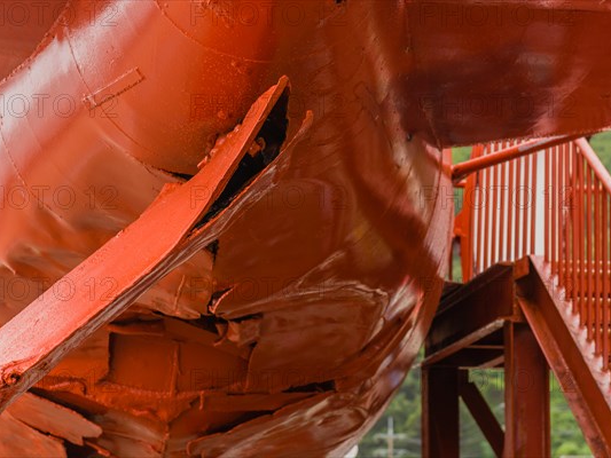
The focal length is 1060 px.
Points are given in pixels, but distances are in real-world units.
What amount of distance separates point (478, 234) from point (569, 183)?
1150mm

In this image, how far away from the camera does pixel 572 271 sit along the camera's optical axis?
17.8ft

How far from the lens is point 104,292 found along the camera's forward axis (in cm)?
227

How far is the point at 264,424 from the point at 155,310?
0.83 meters

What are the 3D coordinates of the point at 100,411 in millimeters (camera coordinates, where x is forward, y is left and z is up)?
(3941, 761, -678)

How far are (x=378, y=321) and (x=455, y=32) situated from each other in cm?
142

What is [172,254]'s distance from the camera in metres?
2.32

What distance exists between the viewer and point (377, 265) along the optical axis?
3.64 m

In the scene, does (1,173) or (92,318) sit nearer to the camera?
(92,318)

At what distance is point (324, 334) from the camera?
3.85m

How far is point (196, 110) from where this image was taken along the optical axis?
2568mm

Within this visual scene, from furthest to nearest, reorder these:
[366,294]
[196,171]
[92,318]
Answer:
[366,294] > [196,171] > [92,318]

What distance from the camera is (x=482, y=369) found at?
783 cm

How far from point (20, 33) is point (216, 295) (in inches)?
39.1

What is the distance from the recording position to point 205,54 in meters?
2.47

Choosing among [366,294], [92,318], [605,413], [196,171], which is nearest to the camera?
[92,318]

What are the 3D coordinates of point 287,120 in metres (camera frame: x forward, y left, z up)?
(2.53, 0.04, 0.26)

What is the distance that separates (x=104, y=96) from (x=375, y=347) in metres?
1.91

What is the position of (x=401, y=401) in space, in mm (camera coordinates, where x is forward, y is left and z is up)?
(25960, -2351, -4213)

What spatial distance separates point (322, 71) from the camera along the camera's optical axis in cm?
263

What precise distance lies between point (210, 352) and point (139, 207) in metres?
1.00

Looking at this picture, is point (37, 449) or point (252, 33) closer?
point (252, 33)

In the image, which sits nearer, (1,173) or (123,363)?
(1,173)
